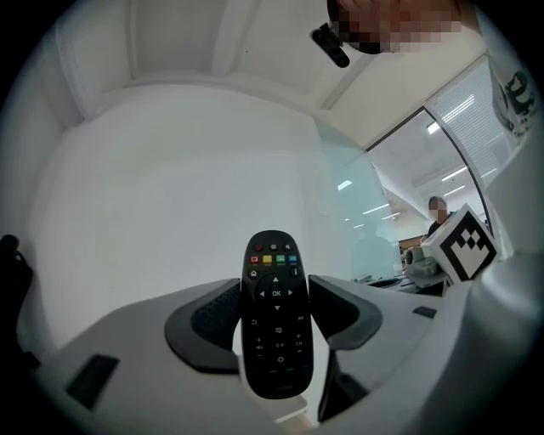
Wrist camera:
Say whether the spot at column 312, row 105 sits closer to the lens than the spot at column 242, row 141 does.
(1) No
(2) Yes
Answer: (1) No
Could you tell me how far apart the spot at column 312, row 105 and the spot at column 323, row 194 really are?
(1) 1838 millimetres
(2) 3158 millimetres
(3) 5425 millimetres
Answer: (1) 1838 millimetres
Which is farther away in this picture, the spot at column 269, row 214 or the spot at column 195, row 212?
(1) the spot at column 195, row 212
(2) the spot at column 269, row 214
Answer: (2) the spot at column 269, row 214
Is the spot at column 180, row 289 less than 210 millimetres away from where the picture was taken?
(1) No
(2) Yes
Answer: (1) No
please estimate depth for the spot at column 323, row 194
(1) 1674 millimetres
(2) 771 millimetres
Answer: (2) 771 millimetres
